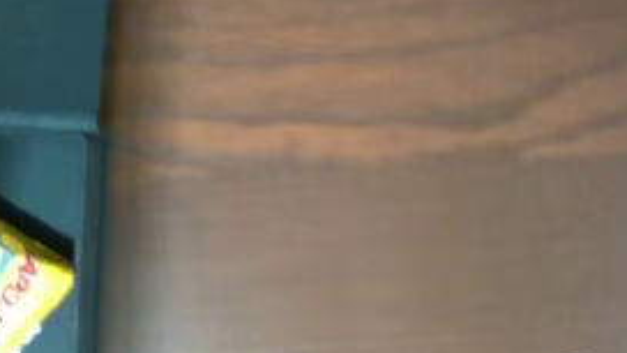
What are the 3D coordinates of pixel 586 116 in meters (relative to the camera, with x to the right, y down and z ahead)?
(0.119, -0.027, 0.363)

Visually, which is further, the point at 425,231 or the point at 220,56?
the point at 425,231

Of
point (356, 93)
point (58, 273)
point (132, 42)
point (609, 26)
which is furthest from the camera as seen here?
point (609, 26)

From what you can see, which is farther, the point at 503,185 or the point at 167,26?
the point at 503,185

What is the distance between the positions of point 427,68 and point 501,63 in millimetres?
33

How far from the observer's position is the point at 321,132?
0.337 meters

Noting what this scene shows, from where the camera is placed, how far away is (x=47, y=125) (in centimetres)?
23.4

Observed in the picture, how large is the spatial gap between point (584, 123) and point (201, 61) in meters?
0.174

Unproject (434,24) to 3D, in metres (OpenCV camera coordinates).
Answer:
(0.052, -0.068, 0.346)

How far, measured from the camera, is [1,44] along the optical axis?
24.1 centimetres

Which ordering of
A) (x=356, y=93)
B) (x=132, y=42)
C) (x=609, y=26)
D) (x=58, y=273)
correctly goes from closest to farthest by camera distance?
(x=58, y=273)
(x=132, y=42)
(x=356, y=93)
(x=609, y=26)

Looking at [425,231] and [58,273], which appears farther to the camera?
[425,231]

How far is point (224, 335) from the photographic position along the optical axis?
33.2 centimetres

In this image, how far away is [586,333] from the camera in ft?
1.203

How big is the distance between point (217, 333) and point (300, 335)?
0.037m

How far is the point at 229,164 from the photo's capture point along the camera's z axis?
1.081 feet

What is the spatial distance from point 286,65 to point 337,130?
1.43 inches

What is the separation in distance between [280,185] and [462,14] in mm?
111

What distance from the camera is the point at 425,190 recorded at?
348 mm

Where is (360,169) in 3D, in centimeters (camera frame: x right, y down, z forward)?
(1.9, -0.3, 34.2)

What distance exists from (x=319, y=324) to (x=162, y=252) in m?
0.076

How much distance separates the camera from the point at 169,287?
0.326 m

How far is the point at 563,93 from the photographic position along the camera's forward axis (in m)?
0.360
